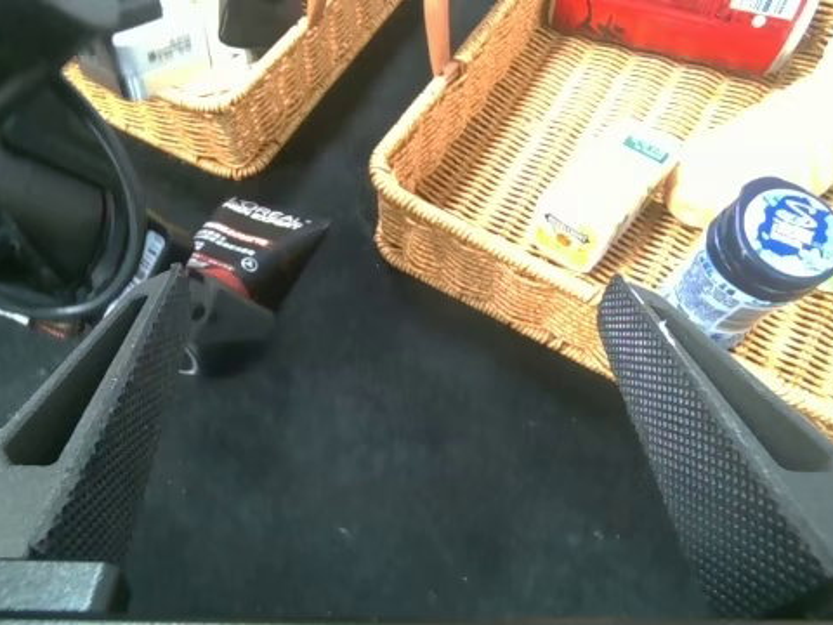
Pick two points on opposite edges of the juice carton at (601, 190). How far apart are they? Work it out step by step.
Actual span: about 4.4 cm
Endpoints: (568, 164), (633, 216)
Span in the image = sqrt((633 - 568)^2 + (216 - 164)^2) = 83 px
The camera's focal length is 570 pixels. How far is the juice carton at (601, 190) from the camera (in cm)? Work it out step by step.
Depth = focal length * actual span / span in the image = 570 * 4.4 / 83 = 30.2 cm
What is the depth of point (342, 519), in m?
0.285
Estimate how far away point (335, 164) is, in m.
0.386
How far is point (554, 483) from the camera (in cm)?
28.3
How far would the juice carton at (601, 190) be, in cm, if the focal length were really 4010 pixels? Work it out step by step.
Depth = focal length * actual span / span in the image = 4010 * 4.4 / 83 = 212.6 cm
